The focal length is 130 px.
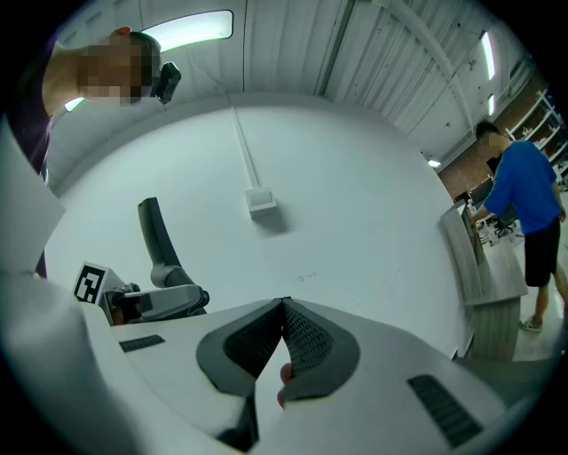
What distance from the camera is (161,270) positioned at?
0.457 feet

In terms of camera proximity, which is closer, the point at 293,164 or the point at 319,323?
the point at 319,323

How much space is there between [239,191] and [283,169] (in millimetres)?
205

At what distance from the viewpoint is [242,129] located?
60.0cm

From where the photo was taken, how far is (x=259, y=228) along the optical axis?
0.414m

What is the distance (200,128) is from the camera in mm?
576

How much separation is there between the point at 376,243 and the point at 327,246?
0.223m

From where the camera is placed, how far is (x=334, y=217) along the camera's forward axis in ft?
1.549

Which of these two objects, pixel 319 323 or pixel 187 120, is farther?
pixel 187 120

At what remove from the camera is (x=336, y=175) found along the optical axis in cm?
55.9

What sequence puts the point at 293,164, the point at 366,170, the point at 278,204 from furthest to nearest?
the point at 366,170 → the point at 293,164 → the point at 278,204

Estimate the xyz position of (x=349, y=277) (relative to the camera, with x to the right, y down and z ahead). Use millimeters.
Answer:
(211, 160, 396)

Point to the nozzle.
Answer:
(156, 235)

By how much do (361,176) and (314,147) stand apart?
0.277m

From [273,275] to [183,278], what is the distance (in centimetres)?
25.3

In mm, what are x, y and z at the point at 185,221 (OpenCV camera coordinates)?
(-322, -22, 382)

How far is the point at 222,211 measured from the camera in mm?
415

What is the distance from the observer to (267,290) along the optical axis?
35.0 centimetres
